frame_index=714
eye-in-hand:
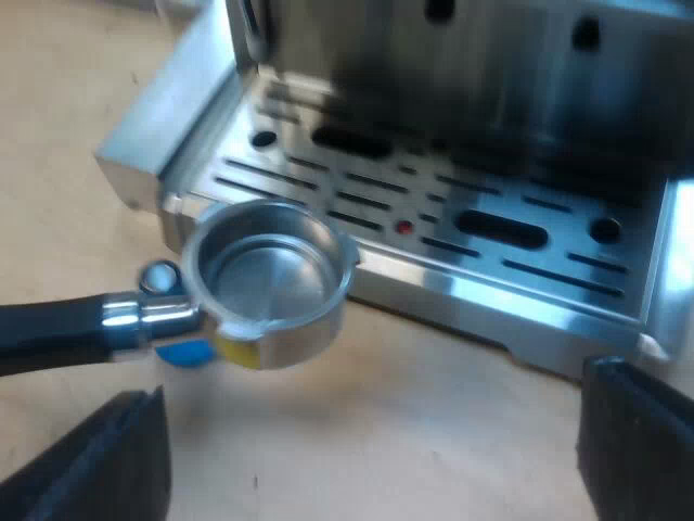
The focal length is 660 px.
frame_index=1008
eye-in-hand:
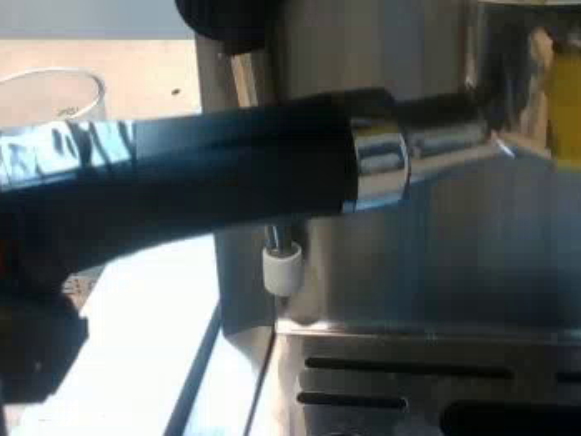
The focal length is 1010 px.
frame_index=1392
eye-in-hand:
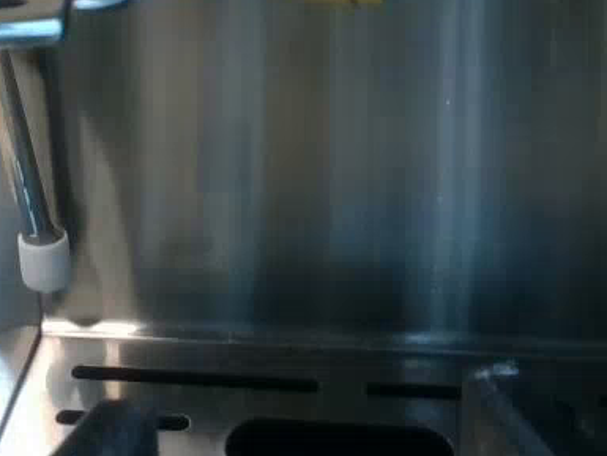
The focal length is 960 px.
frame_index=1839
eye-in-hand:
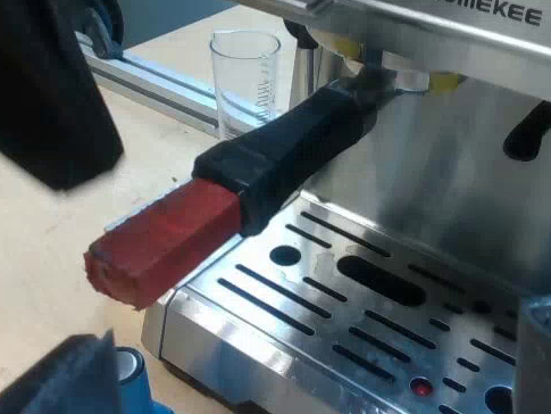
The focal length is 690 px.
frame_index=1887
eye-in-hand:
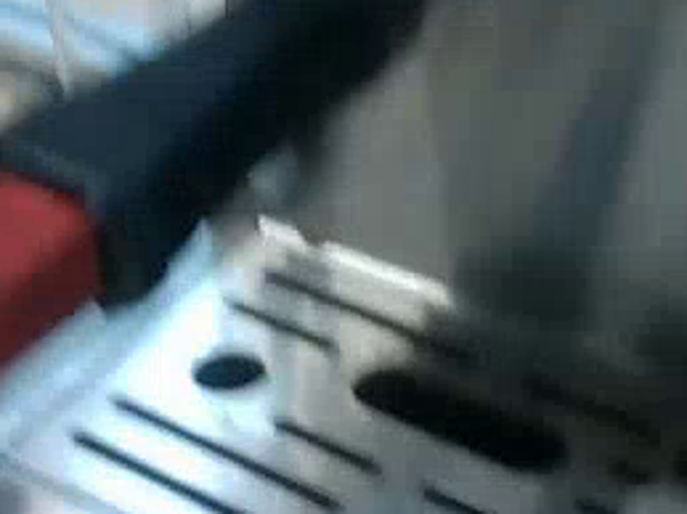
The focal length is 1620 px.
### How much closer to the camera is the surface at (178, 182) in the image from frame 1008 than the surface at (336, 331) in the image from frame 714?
2.1 inches

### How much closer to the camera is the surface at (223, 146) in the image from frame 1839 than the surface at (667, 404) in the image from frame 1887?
6.1 inches

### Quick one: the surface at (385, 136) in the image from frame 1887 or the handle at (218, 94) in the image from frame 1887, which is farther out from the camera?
the surface at (385, 136) in the image from frame 1887

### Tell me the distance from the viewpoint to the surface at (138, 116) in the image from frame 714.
18.4 inches

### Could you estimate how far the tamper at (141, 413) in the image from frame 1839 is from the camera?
13.4 inches

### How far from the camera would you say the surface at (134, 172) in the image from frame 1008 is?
7.8 inches

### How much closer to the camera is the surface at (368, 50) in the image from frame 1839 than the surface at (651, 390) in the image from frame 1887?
5.2 inches

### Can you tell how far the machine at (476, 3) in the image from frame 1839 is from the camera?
8.3 inches

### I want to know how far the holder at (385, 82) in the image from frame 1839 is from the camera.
11.0 inches

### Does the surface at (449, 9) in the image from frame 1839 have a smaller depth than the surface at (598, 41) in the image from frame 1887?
yes

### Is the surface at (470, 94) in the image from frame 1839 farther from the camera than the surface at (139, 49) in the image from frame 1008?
no

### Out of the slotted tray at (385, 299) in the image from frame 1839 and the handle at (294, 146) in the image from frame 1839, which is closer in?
the handle

